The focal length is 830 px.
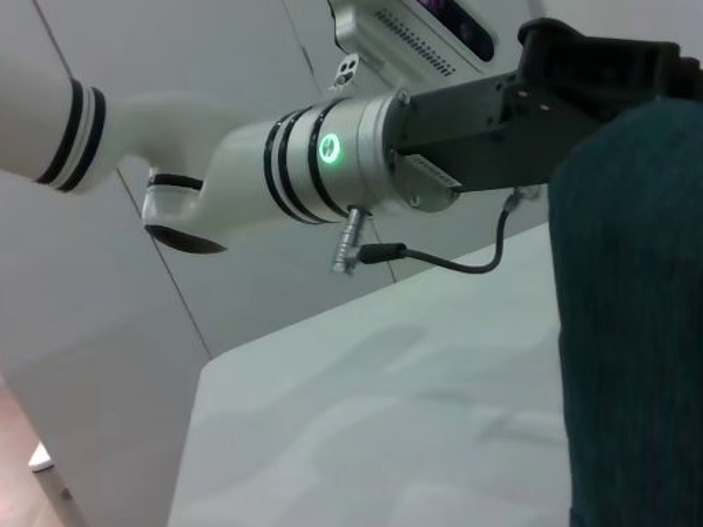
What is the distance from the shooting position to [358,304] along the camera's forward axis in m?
0.78

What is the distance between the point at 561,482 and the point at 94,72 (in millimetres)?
1267

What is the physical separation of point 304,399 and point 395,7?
1.060 ft

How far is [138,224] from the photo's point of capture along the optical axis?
1554mm

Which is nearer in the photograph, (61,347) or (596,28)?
(596,28)

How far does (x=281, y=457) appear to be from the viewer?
54.5 centimetres

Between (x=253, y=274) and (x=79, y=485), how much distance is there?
59.9 cm

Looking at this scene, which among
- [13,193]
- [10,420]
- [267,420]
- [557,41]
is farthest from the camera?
[10,420]

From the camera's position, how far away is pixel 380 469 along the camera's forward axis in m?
0.49

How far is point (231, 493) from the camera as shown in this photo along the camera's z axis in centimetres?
52.4

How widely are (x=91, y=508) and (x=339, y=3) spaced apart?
5.274ft

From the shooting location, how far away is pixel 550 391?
0.51m

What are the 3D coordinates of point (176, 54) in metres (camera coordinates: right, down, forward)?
(-0.300, -0.360, 1.460)

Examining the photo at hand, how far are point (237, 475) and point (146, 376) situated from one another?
117.0cm

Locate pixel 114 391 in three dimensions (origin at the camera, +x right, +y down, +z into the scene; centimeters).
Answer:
(-46.9, 25.5, 167.3)

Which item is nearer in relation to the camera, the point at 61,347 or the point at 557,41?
the point at 557,41

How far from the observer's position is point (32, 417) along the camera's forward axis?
5.556ft

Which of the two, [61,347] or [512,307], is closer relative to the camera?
[512,307]

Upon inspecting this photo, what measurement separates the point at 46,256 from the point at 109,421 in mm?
364

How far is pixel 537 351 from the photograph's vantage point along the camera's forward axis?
0.56m

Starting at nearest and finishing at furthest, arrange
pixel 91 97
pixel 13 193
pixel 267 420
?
pixel 91 97, pixel 267 420, pixel 13 193

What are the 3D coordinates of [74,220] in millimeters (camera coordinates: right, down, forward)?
(-504, -78, 1547)

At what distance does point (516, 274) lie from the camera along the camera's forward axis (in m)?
0.71
